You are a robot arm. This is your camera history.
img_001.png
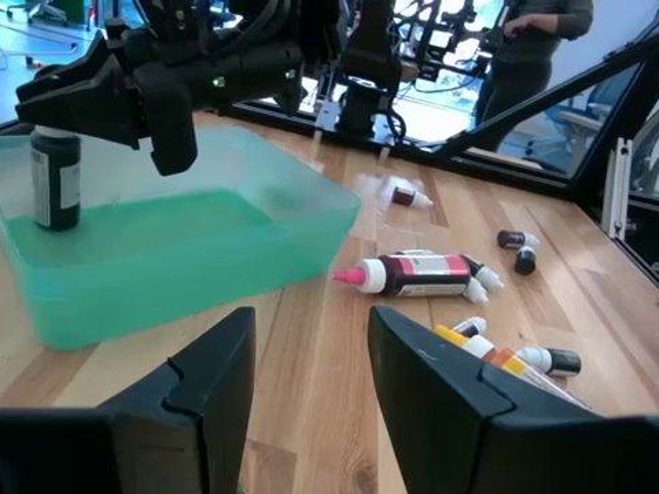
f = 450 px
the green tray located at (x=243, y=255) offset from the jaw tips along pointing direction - 196 millimetres.
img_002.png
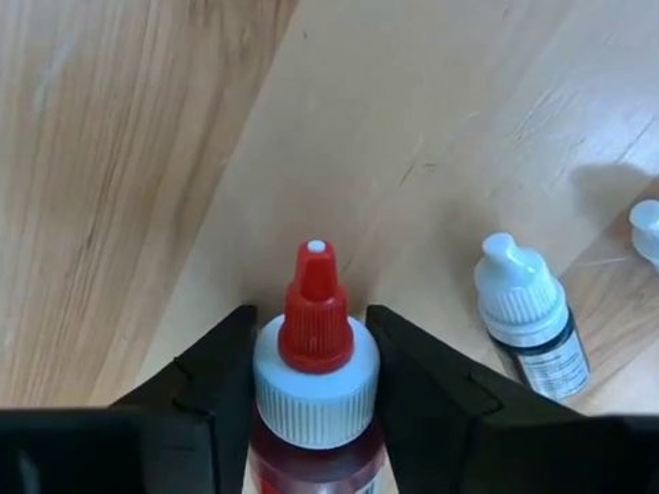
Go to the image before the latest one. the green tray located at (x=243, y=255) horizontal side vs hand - Left.
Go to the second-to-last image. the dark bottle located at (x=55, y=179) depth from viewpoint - 343 millimetres.
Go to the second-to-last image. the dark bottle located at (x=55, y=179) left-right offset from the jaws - Left: 181 millimetres.
